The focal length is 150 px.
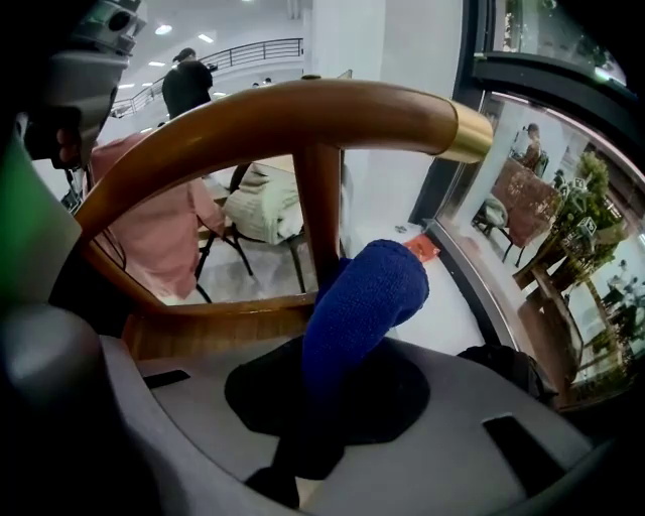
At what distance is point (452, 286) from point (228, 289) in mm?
1113

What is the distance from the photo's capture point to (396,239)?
0.58 meters

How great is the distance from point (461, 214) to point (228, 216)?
1.08 m

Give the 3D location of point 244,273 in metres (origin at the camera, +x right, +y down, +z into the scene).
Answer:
(-0.541, 0.113, 0.895)

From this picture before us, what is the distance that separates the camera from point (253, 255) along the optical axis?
98.1 cm

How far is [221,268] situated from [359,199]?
96.5 centimetres

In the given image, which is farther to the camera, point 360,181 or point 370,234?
point 370,234

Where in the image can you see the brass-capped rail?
(303, 112)

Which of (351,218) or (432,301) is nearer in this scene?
(432,301)

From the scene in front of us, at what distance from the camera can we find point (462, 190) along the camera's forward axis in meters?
0.49

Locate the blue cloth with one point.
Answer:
(368, 293)

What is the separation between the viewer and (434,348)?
323 mm

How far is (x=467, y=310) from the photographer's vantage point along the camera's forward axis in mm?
375

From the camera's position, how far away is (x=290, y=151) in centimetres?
4.8

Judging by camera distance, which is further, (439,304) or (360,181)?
(360,181)

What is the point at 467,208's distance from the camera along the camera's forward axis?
1.861 feet

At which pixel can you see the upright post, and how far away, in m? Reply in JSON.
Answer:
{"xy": [317, 213], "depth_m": 0.069}

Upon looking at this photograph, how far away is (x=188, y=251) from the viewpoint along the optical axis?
46.7cm

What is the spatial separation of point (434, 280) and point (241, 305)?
0.55m

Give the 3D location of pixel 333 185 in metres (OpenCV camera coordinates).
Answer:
(0.002, -0.030, 0.061)
